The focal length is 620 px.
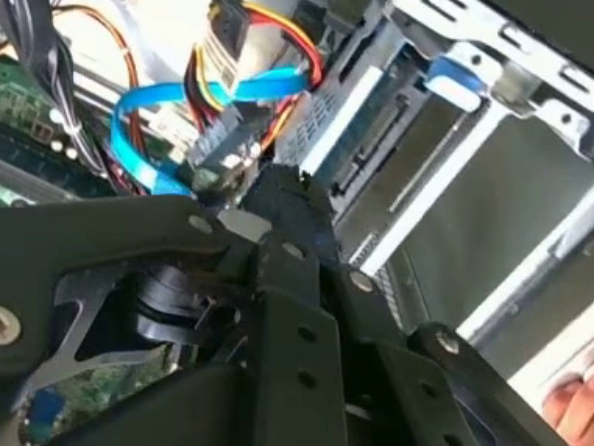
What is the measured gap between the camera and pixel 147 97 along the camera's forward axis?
9.14 inches

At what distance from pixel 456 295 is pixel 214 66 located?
15.3cm

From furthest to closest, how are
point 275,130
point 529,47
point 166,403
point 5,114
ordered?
point 5,114
point 275,130
point 529,47
point 166,403

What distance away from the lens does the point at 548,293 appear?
0.702 feet

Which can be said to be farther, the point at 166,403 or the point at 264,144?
the point at 264,144

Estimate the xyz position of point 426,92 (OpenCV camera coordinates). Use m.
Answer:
(0.040, -0.041, 0.199)

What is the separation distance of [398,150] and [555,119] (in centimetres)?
4.8

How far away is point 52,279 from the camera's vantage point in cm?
8.0

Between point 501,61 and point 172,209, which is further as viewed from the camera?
point 501,61

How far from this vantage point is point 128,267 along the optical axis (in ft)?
0.316

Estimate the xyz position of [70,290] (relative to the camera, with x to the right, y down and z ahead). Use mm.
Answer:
(-33, 10, 87)

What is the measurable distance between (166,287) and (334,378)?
0.036 meters

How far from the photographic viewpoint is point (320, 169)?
0.218 meters

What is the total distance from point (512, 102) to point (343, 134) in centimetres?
5.4

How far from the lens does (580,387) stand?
0.471 meters

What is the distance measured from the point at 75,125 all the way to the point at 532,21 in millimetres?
190

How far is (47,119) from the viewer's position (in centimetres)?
33.7

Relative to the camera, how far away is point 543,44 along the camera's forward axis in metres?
0.176

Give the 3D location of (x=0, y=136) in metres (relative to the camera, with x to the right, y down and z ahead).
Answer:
(-0.164, -0.048, 0.331)

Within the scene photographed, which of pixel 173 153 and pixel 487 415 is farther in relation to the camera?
pixel 173 153

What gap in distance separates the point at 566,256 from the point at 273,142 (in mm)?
136

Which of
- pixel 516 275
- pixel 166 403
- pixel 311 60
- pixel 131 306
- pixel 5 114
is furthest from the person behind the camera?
pixel 5 114

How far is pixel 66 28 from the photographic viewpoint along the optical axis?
12.79 inches
